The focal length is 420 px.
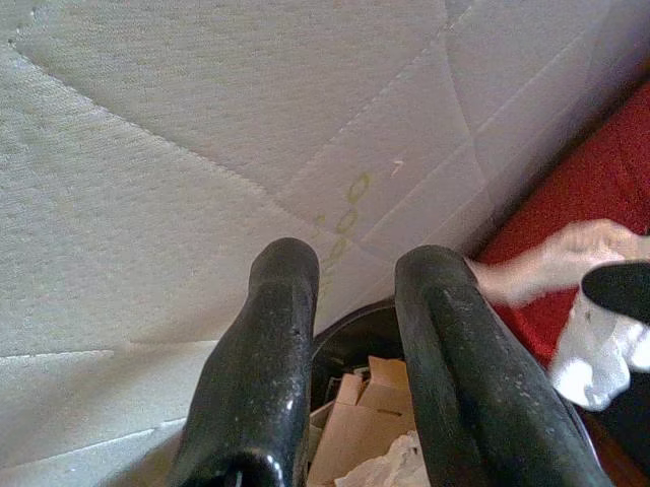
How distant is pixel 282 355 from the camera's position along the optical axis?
6.1cm

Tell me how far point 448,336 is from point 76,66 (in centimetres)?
10.8

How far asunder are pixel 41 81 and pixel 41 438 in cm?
21.5

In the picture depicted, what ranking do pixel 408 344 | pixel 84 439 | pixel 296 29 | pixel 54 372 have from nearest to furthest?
pixel 408 344 < pixel 296 29 < pixel 54 372 < pixel 84 439

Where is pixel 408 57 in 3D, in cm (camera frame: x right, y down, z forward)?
(3.5, -7.9, 16.8)

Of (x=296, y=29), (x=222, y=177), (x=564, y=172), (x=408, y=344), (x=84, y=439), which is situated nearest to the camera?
(x=408, y=344)

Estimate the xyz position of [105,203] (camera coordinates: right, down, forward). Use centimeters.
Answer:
(-7.3, -1.5, 13.7)

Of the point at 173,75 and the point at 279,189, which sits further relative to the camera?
the point at 279,189

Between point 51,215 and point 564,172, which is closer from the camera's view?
point 51,215

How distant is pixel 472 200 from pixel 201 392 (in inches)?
12.24

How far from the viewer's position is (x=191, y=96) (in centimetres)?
12.7

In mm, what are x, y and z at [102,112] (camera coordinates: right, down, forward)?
(-62, -38, 115)

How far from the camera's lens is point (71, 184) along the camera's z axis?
126 millimetres

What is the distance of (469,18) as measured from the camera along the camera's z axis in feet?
0.56

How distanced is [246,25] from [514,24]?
0.466ft

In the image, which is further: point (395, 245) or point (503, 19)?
point (395, 245)

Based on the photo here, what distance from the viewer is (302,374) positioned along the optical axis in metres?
0.06

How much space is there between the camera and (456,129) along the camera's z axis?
0.23 meters

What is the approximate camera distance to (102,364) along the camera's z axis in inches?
8.35

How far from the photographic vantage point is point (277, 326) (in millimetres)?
64

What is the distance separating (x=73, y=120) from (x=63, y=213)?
0.04 meters

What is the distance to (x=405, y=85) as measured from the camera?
0.18 metres

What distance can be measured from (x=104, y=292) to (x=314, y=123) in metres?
0.11
